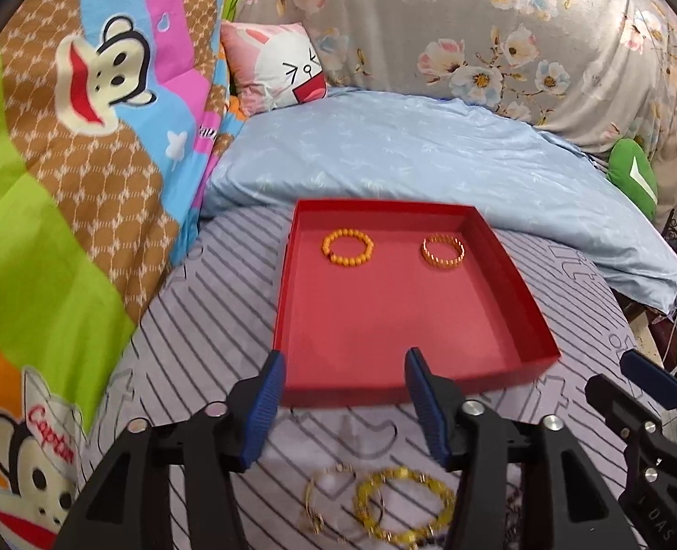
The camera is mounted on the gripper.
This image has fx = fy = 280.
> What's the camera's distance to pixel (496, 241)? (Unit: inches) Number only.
11.8
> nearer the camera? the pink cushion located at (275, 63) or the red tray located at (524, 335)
red tray
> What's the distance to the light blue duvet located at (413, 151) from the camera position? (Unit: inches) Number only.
20.4
